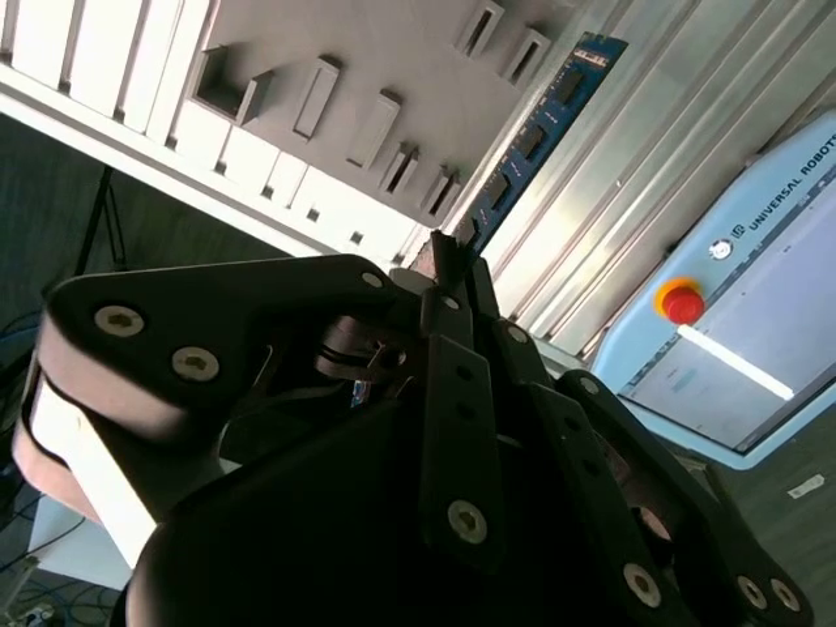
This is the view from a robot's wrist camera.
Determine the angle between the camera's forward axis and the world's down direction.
~33 deg.

